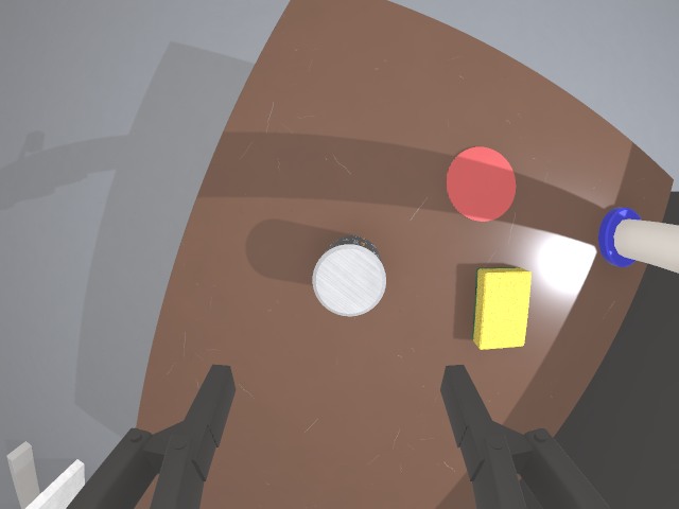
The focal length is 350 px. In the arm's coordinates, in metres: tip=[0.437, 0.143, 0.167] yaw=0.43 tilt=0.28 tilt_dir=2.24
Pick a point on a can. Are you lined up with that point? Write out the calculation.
Can: pixel (349, 277)
Going straight down, the gripper lands at: (354, 268)
Gap right in the picture ≈ -0.004 m
Gap up in the picture ≈ -0.008 m
Picture right, in the arm's axes = (cos(yaw), sin(yaw)) = (cos(0.43), sin(0.43)) = (0.909, 0.417)
Picture up, in the arm's axes = (-sin(yaw), cos(yaw)) = (-0.417, 0.909)
Move = gap right · picture right + gap up · picture up = -0.004 · (0.909, 0.417) + (-0.008) · (-0.417, 0.909) = (0.000, -0.009) m
New position = tip + move = (0.437, 0.143) + (0.000, -0.009) = (0.437, 0.134) m
Length of the move = √(0.000² + (-0.009)²) = 0.009 m
Lined up (within 0.02 m)? 0.009 < 0.02, so yes
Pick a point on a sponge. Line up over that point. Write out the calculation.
Sponge: pixel (501, 306)
Going straight down, the gripper lands at: (354, 268)
Gap right in the picture ≈ 0.187 m
Gap up in the picture ≈ -0.062 m
Picture right, in the arm's axes = (cos(yaw), sin(yaw)) = (cos(0.43), sin(0.43)) = (0.909, 0.417)
Picture up, in the arm's axes = (-sin(yaw), cos(yaw)) = (-0.417, 0.909)
Move = gap right · picture right + gap up · picture up = 0.187 · (0.909, 0.417) + (-0.062) · (-0.417, 0.909) = (0.196, 0.022) m
New position = tip + move = (0.437, 0.143) + (0.196, 0.022) = (0.633, 0.165) m
Length of the move = √(0.196² + 0.022²) = 0.197 m
Lined up already (within 0.02 m)? 0.197 ≥ 0.02, so no
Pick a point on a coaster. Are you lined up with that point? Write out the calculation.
Coaster: pixel (481, 183)
Going straight down, the gripper lands at: (354, 268)
Gap right in the picture ≈ 0.163 m
Gap up in the picture ≈ 0.094 m
Picture right, in the arm's axes = (cos(yaw), sin(yaw)) = (cos(0.43), sin(0.43)) = (0.909, 0.417)
Picture up, in the arm's axes = (-sin(yaw), cos(yaw)) = (-0.417, 0.909)
Move = gap right · picture right + gap up · picture up = 0.163 · (0.909, 0.417) + 0.094 · (-0.417, 0.909) = (0.109, 0.153) m
New position = tip + move = (0.437, 0.143) + (0.109, 0.153) = (0.546, 0.296) m
Length of the move = √(0.109² + 0.153²) = 0.188 m
Lined up (within 0.02 m)? 0.188 ≥ 0.02, so no
